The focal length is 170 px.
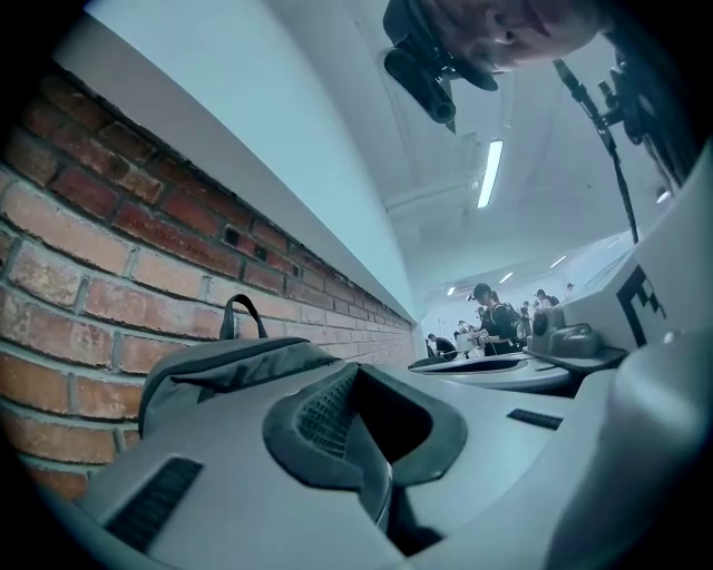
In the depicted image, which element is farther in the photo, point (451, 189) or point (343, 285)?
point (451, 189)

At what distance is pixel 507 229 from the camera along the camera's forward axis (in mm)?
2492

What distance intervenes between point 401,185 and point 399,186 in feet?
0.111

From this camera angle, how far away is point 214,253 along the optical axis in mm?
243

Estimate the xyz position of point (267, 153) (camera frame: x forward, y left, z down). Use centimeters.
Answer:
(21.8, 14.9, -21.9)

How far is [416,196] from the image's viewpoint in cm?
189.0

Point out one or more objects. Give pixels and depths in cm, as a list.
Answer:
- ceiling light (488, 172): 149.1 cm

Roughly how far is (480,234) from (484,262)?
0.540 meters

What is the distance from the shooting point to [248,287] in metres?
0.303

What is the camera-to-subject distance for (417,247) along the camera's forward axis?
10.104 ft

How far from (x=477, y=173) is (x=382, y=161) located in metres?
1.186

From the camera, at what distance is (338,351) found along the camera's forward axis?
557 millimetres

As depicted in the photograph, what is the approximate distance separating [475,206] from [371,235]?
2.403m

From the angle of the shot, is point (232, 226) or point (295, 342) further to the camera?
point (232, 226)

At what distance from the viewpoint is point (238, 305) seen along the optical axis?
27.4 cm

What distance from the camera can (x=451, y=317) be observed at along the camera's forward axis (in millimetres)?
3702

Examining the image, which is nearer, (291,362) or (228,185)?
(291,362)

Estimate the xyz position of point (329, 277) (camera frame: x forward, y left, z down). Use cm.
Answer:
(61.2, 10.6, -2.6)
